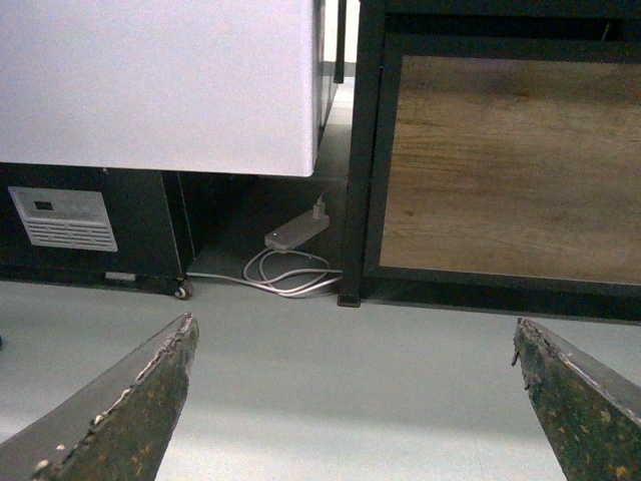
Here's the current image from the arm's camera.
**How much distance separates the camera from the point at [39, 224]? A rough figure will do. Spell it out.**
ninety centimetres

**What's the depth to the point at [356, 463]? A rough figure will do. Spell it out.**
sixty-five centimetres

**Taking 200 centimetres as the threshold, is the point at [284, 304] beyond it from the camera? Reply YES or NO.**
NO

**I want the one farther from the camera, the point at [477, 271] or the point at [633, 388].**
the point at [477, 271]

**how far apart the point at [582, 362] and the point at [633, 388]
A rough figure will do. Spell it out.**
one centimetre

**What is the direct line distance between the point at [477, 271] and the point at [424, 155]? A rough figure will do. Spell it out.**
twenty-eight centimetres

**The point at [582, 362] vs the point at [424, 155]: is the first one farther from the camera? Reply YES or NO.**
NO

